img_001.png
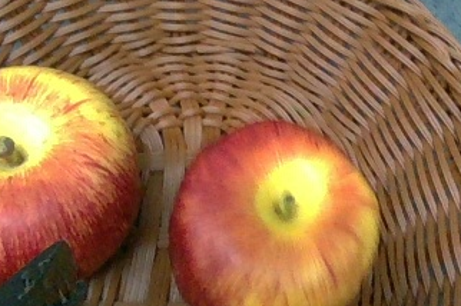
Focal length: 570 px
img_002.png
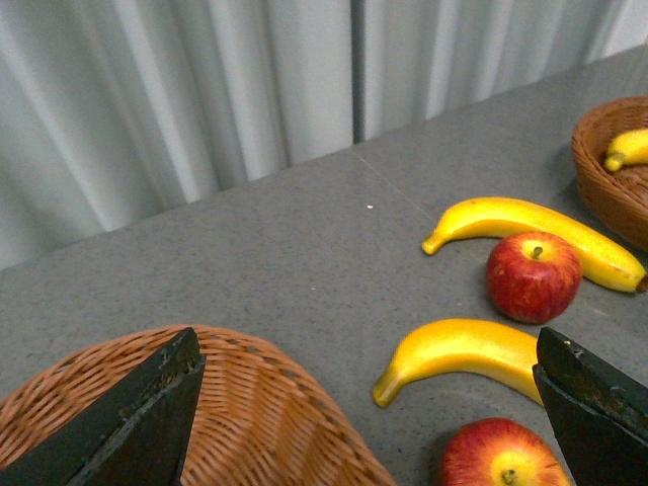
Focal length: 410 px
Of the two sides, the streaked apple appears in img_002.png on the right.
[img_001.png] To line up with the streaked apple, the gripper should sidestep left.
